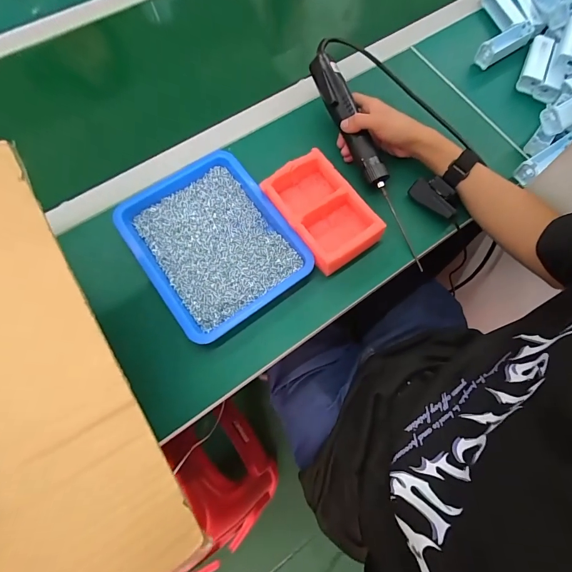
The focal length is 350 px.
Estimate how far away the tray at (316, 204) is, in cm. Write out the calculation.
Endpoints: (290, 161), (358, 256)
Real span ≈ 15.0 cm
Span in the image = √((358 - 290)² + (256 - 161)²) = 117 px
Distance = focal length × real span / span in the image = 350 × 15.0 / 117 = 44.9 cm
